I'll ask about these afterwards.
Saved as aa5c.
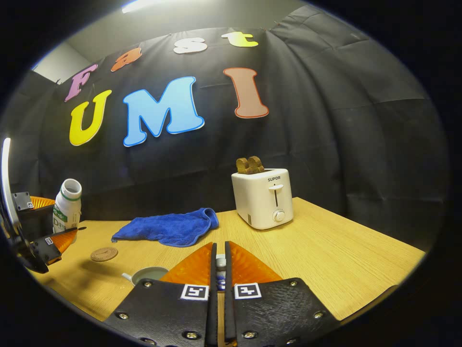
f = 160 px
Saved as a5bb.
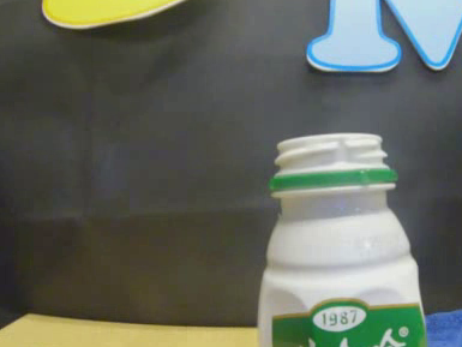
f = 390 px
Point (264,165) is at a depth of 42.7 cm.
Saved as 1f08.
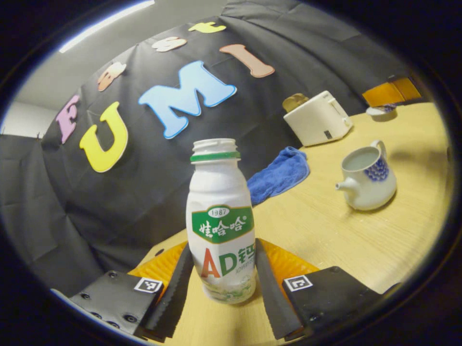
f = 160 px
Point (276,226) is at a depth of 27.0 cm.
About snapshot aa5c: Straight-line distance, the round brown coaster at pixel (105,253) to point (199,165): 49.5 cm.
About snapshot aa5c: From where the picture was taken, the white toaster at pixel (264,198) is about 37.1 cm away.
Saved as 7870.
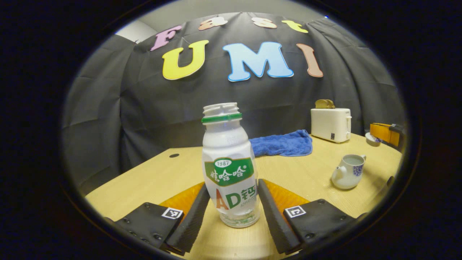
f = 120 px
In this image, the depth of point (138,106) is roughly 54.8 cm.
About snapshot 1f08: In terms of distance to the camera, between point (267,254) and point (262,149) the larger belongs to point (262,149).
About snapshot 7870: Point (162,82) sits 52.3 cm from the camera.
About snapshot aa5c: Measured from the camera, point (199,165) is 62.3 cm away.
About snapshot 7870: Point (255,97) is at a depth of 51.9 cm.
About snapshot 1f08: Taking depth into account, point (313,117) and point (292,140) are 15.8 cm apart.
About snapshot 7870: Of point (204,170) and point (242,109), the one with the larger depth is point (242,109).
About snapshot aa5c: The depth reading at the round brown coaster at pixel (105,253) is 26.6 cm.
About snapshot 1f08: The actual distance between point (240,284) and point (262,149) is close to 51.2 cm.
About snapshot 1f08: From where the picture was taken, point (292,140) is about 55.8 cm away.
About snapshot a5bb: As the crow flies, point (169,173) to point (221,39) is 18.7 cm.
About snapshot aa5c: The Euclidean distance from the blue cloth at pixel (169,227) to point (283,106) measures 72.6 cm.
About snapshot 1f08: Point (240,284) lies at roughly 9.6 cm from the camera.
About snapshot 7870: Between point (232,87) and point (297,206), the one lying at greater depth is point (232,87).
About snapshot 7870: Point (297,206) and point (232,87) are 55.4 cm apart.
